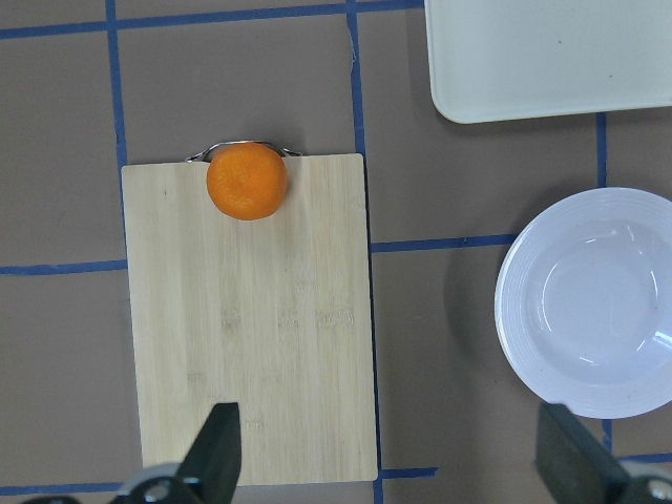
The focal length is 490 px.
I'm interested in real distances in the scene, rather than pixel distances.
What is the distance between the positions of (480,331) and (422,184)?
16.3cm

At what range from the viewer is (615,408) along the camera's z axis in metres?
0.48

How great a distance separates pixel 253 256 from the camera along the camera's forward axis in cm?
49.0

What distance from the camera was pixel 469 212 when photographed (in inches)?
19.47

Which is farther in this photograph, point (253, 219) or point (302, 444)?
point (302, 444)

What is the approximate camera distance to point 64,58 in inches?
19.35

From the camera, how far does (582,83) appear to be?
0.48 m

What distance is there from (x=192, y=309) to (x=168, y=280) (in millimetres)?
38

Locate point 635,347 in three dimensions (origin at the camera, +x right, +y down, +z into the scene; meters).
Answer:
(0.301, 0.094, 0.492)

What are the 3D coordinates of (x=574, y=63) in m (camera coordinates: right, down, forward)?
(0.234, -0.189, 0.482)

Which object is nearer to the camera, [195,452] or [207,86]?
[195,452]

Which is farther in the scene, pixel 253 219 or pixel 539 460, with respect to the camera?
pixel 253 219

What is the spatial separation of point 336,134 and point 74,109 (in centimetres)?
26.8

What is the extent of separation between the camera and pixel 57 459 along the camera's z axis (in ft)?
1.70

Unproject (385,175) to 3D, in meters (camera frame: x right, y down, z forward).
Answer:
(0.048, -0.079, 0.493)

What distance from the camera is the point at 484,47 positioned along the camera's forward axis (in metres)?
0.48

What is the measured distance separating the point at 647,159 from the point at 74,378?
63.1cm

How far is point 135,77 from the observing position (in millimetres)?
491

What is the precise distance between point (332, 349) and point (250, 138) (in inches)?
9.04

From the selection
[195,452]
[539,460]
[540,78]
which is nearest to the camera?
[195,452]

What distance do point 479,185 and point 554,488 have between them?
39.0 cm

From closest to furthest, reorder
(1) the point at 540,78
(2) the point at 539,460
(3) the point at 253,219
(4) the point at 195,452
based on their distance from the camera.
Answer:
(4) the point at 195,452 → (2) the point at 539,460 → (3) the point at 253,219 → (1) the point at 540,78

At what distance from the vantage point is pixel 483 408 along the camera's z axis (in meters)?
0.51
